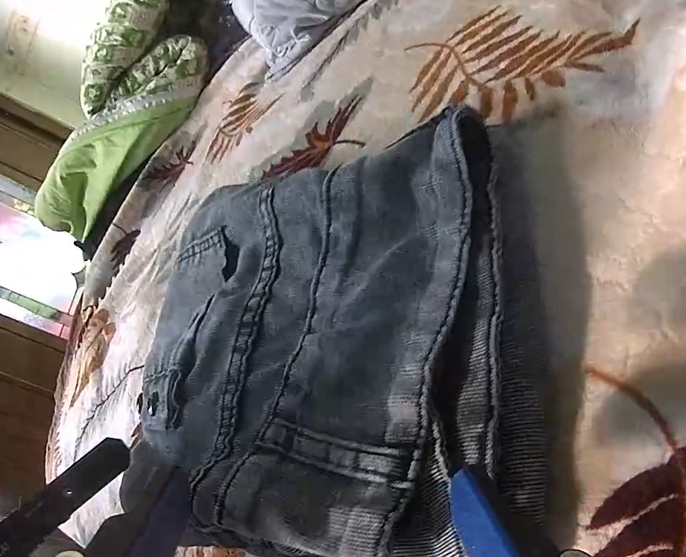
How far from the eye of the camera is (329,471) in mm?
146

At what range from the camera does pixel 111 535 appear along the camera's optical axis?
0.073m

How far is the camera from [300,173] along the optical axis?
22.8 cm

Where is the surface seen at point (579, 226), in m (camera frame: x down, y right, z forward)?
(-0.023, 0.091, 0.161)

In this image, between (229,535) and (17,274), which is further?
(17,274)

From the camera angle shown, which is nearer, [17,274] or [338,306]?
[338,306]

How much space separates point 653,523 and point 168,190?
2.227 ft

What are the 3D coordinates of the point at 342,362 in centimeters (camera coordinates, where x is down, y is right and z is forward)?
(3.2, 0.0, 17.1)

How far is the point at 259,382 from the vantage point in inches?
7.55

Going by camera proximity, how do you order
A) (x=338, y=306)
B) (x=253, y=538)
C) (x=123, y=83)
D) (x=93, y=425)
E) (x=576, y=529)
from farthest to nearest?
(x=123, y=83) > (x=93, y=425) > (x=338, y=306) > (x=253, y=538) > (x=576, y=529)

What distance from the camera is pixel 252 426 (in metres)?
0.181

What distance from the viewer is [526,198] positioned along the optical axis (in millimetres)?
185

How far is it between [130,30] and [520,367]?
0.744 m

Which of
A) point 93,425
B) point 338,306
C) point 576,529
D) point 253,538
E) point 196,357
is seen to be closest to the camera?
point 576,529

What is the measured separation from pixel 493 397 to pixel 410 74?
260mm

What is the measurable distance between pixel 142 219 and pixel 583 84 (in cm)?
65.1

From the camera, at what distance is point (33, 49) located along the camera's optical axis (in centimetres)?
97.2

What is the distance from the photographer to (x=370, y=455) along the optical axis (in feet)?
0.462

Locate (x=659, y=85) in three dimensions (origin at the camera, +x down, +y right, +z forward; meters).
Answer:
(-0.089, 0.136, 0.151)

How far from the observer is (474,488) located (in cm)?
9.7

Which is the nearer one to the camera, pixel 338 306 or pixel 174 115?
pixel 338 306

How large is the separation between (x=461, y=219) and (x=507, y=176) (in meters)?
0.049

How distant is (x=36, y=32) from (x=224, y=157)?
3.218ft
